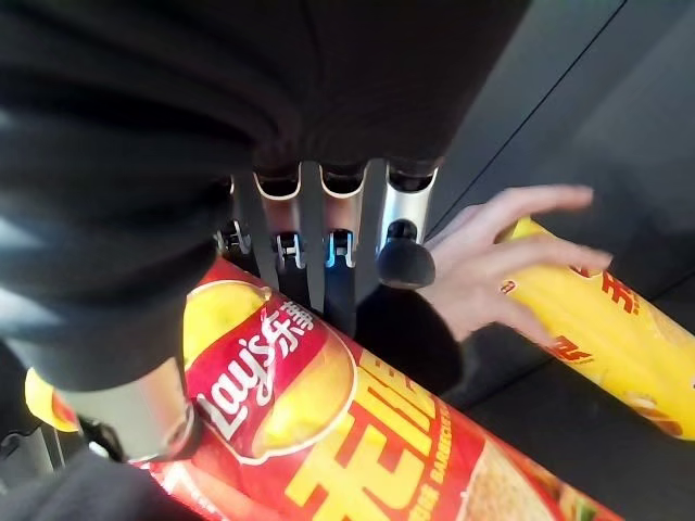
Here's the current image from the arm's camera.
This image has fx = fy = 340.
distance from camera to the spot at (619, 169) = 295 millimetres
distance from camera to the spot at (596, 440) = 343 millimetres
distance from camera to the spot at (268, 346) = 104 millimetres
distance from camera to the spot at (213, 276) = 116 millimetres
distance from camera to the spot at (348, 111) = 68 millimetres
